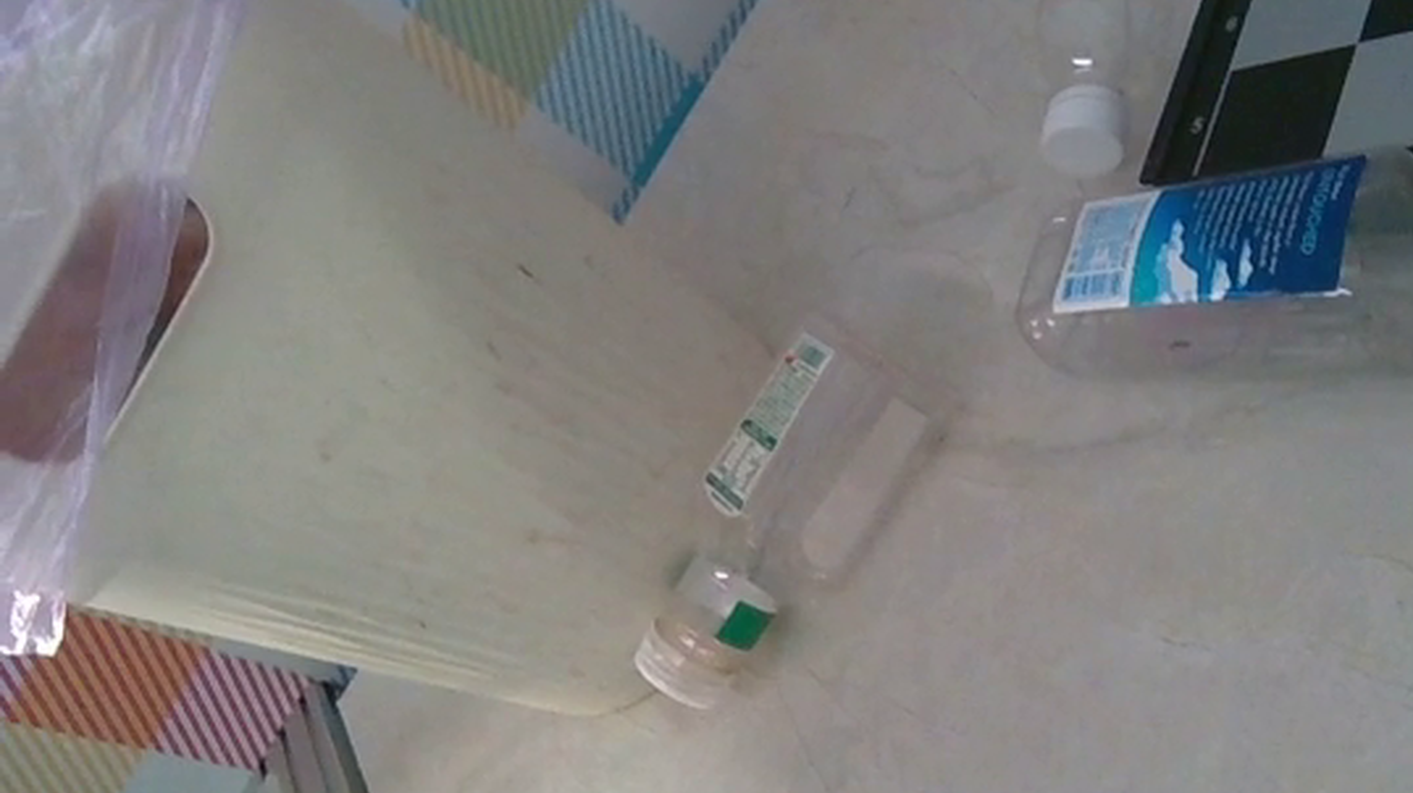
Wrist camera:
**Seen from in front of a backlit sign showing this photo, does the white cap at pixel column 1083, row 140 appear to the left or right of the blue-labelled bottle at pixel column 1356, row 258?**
left

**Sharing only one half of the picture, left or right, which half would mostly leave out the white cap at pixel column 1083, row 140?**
left

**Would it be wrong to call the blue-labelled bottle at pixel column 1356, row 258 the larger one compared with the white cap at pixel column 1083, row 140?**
no

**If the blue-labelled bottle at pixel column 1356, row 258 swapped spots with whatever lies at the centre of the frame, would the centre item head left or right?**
right

